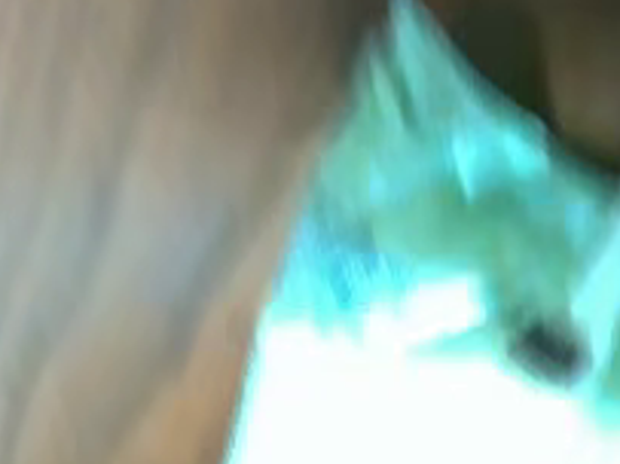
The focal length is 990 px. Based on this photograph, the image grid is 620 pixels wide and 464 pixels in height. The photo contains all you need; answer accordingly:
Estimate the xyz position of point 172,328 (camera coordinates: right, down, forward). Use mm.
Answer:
(-23, 17, 186)

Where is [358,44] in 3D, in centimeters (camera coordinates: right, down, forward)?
(0.7, -2.5, 13.3)

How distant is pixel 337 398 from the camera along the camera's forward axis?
0.130m

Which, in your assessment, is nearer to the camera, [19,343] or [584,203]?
[584,203]

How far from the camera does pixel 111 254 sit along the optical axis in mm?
192

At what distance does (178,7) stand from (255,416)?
6.1 cm

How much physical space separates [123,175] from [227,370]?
0.038 meters

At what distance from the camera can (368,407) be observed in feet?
0.416

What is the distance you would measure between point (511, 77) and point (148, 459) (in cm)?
12.5

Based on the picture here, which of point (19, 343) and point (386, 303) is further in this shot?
point (19, 343)

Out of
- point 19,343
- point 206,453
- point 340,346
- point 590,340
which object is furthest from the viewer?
point 19,343

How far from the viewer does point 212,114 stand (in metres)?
0.159

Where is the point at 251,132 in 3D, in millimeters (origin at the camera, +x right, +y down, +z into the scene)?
(-8, -15, 154)

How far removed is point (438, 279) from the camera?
0.115m

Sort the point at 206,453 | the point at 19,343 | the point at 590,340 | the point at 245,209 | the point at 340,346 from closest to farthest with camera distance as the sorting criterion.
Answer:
the point at 590,340
the point at 340,346
the point at 245,209
the point at 206,453
the point at 19,343

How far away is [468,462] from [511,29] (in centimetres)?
5.2

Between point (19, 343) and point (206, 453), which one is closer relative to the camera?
point (206, 453)

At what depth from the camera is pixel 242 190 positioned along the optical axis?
0.160 meters

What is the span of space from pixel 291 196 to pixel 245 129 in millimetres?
12

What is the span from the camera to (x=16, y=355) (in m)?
0.232

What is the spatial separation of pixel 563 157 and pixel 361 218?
2.6 centimetres

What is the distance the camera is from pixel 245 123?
6.08 inches

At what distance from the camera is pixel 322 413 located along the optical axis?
133 millimetres
